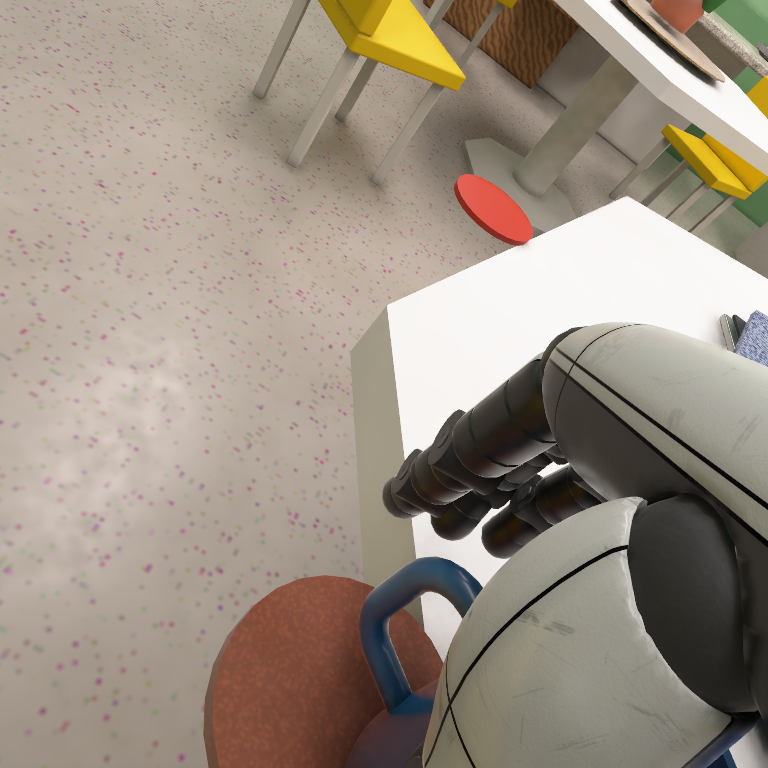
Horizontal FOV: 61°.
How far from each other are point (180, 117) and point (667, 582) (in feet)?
6.321

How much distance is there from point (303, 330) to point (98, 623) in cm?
78.5

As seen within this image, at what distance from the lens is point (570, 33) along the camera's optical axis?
11.913 feet

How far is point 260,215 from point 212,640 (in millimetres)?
1088

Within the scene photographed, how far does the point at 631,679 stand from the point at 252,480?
114.5 centimetres

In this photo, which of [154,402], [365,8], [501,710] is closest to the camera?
[501,710]

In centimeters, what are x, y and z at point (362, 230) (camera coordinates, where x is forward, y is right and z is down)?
(191.7, -6.3, -45.1)

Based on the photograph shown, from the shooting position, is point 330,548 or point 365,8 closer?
point 330,548

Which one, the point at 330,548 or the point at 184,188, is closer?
the point at 330,548

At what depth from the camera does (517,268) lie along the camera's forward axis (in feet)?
1.865

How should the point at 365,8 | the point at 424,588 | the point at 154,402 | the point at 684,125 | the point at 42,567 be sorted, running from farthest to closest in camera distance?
the point at 684,125 > the point at 365,8 > the point at 154,402 > the point at 42,567 > the point at 424,588

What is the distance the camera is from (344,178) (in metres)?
2.045

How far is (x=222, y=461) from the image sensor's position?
1.185 m

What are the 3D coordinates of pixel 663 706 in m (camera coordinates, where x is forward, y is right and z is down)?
(0.091, 0.039, 0.045)

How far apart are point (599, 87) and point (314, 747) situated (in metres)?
2.639

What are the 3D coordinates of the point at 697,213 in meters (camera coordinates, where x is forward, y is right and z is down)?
(4.240, 2.035, -1.107)

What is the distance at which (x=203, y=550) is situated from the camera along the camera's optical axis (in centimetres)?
106.4

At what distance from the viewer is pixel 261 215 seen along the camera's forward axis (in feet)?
5.566

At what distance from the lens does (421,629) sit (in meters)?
0.282

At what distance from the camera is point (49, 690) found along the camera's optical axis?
0.840 metres

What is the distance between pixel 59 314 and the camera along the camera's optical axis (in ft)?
3.896

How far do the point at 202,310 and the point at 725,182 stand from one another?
2696mm

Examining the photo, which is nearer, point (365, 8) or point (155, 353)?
point (155, 353)
